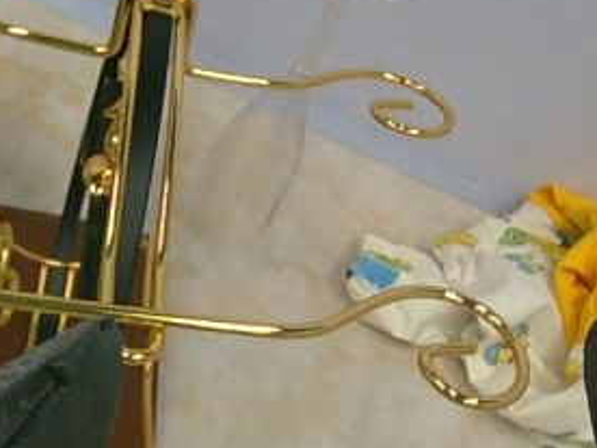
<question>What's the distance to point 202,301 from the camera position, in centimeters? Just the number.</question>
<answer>59.0</answer>
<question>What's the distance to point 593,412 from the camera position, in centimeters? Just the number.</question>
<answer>14.0</answer>
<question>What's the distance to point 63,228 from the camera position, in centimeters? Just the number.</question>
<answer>51.9</answer>
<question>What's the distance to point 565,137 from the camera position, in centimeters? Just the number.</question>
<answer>71.6</answer>
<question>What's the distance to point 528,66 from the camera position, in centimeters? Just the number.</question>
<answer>68.0</answer>
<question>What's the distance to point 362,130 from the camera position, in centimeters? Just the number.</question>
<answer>75.2</answer>
